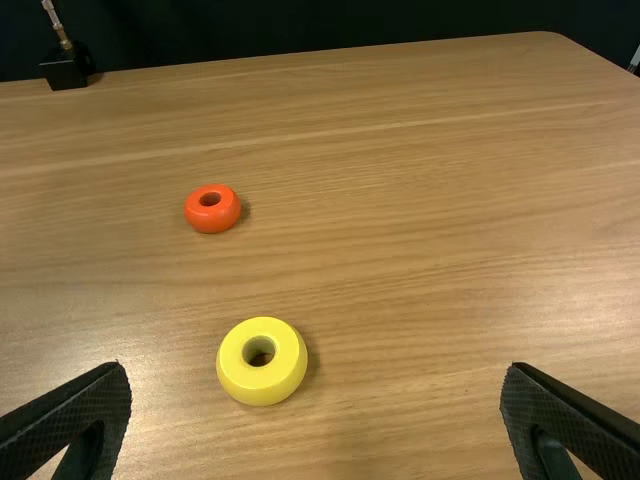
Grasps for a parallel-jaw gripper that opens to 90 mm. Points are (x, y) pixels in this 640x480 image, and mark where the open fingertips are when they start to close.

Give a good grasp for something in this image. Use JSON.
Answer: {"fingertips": [[173, 225], [253, 204]]}

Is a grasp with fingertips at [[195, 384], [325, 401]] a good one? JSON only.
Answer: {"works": true}

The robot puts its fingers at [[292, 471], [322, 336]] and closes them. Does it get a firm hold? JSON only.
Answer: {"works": false, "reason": "slips"}

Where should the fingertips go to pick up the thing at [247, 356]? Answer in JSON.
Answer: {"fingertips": [[201, 389], [324, 349]]}

